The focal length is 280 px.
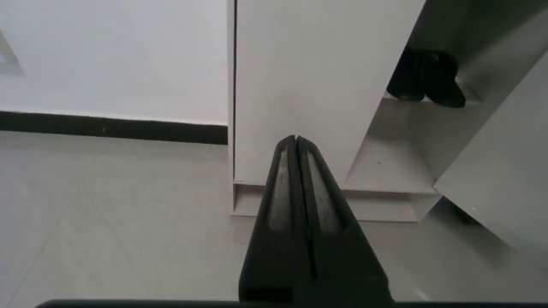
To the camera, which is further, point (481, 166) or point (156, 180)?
point (156, 180)

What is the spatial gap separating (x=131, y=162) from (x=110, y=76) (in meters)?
0.229

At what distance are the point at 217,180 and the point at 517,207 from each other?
64.9cm

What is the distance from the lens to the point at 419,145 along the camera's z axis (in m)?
0.730

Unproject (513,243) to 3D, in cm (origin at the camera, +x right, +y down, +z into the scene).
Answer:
(47.1, 17.1, 54.4)

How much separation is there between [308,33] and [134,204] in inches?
22.41

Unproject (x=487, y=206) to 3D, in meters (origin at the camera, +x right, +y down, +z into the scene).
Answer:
(0.431, 0.102, 0.557)

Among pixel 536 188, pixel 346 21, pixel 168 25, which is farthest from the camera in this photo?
pixel 168 25

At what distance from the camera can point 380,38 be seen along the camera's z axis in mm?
380

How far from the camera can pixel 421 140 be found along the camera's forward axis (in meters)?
0.725

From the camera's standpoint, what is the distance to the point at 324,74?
16.30 inches

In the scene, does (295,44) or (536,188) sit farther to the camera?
(536,188)

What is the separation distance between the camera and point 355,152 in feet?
1.761

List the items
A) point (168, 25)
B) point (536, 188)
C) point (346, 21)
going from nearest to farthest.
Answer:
point (346, 21), point (536, 188), point (168, 25)

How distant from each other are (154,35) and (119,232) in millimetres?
454

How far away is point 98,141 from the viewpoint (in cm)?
80.5

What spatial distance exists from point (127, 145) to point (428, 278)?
0.855 m

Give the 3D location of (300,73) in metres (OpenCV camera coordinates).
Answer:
(0.039, -0.121, 0.409)

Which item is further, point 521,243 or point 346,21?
point 521,243

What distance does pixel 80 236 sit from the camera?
0.616 metres

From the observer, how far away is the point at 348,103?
0.455 metres

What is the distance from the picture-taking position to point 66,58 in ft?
2.197

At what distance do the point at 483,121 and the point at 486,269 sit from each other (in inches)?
15.12
